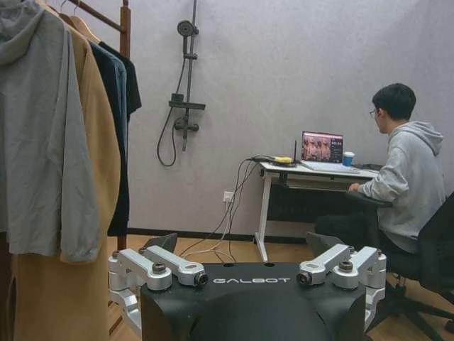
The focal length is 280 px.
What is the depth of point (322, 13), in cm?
214.8
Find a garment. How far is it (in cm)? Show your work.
Position in the image: (408, 181)
Edge pixels: (382, 229), (436, 131)
Span in pixels = √((436 - 382)² + (229 - 131)²) = 112 px
Actual span ≈ 55.2 cm
Depth = focal length × actual span / span in pixels = 280 × 55.2 / 112 = 138.0 cm
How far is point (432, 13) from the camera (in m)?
2.129
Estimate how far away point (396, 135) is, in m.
1.377
